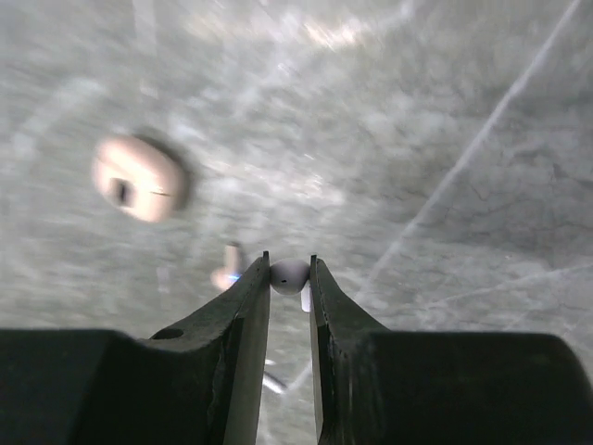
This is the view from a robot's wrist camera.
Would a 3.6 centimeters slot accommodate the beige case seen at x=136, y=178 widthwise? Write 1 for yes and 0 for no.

0

